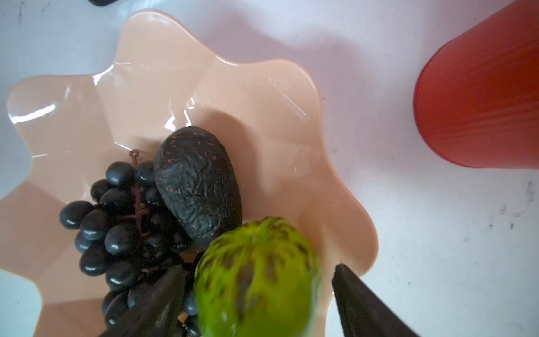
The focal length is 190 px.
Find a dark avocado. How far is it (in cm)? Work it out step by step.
Pixel: (195, 178)
Edges: (164, 202), (232, 168)
Apparent span = sqrt((232 - 164)^2 + (202 - 168)^2) = 76 px
True span ≈ 4.8 cm
Distance = focal length * true span / apparent span = 190 * 4.8 / 76 = 12.0 cm
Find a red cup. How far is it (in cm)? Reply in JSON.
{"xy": [476, 100], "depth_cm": 11.3}
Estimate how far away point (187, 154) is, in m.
0.118
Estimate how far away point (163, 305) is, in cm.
7.3
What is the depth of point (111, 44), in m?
0.182
